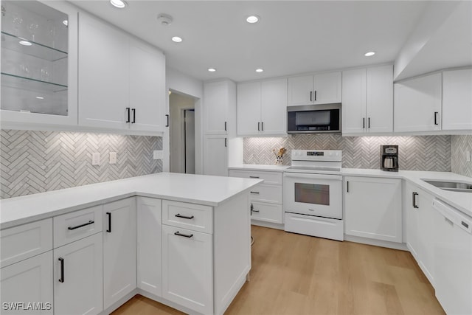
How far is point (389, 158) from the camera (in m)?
2.943
